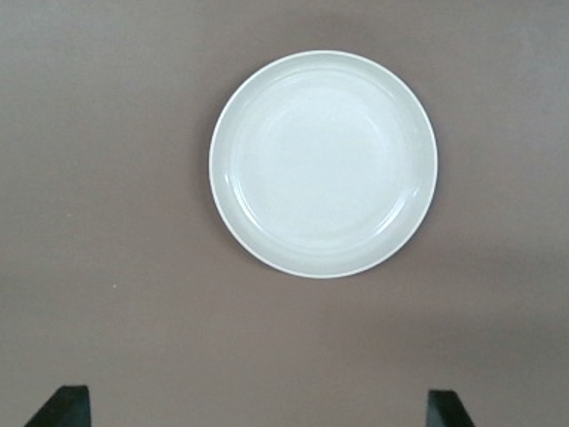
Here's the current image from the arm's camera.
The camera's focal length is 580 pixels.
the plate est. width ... 19.9 centimetres
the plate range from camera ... 51.4 centimetres
